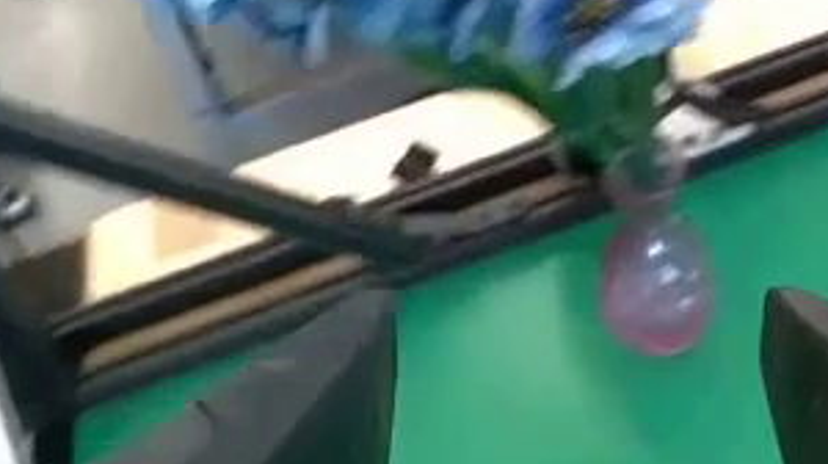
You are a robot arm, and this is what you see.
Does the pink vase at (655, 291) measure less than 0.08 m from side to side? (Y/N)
Y
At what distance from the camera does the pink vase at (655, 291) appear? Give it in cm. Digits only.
43
